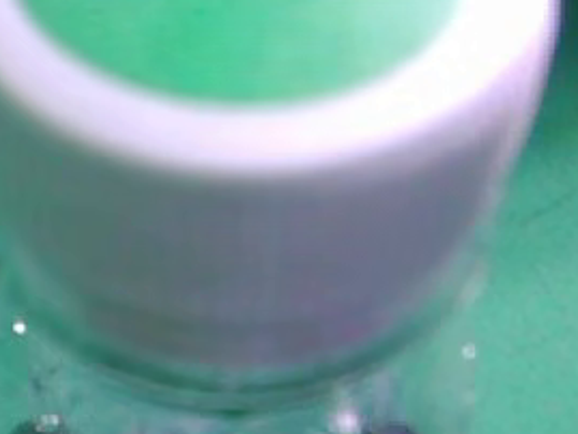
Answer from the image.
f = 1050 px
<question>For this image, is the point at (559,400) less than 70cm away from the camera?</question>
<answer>Yes.</answer>
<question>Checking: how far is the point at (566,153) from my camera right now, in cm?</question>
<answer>Depth: 43.6cm.</answer>
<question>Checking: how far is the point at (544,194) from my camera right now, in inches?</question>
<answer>It's roughly 16.8in from the lens.</answer>
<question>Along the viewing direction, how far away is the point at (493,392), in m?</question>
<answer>Maybe 0.386m.</answer>
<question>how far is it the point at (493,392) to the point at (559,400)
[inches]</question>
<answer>I'd say 0.9in.</answer>
